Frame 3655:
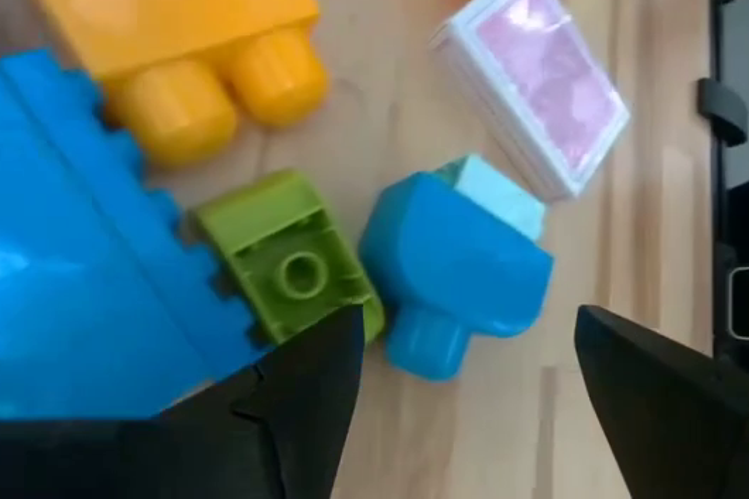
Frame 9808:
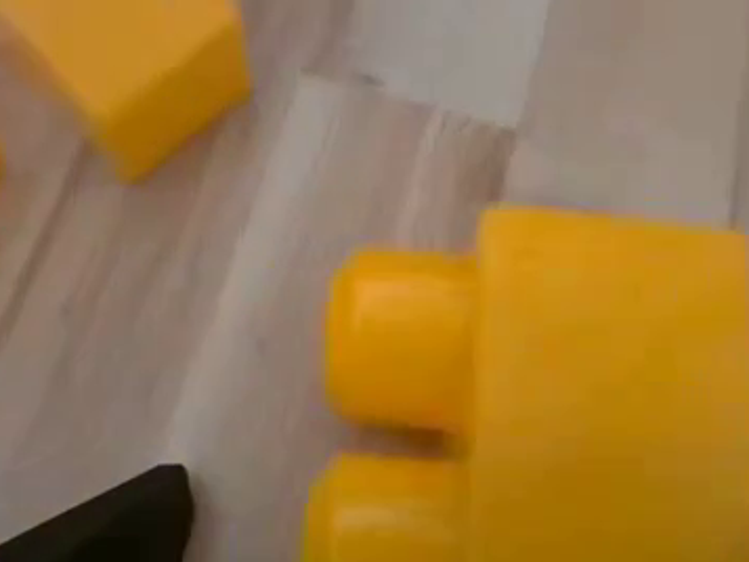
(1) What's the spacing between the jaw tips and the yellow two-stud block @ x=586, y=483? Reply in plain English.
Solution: Straight-line range from the fingertips to the yellow two-stud block @ x=586, y=483: 31 mm.
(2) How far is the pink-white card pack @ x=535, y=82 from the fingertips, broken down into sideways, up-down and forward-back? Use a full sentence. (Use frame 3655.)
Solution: To touch the pink-white card pack @ x=535, y=82, the robot must shift its gripper 33 mm right, 56 mm up and 112 mm forward.
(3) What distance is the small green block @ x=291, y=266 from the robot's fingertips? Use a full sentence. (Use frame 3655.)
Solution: The small green block @ x=291, y=266 sits 58 mm from the gripper's fingertips.
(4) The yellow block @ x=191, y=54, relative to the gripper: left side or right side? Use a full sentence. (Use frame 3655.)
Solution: With respect to the fingers, the yellow block @ x=191, y=54 is located on the left.
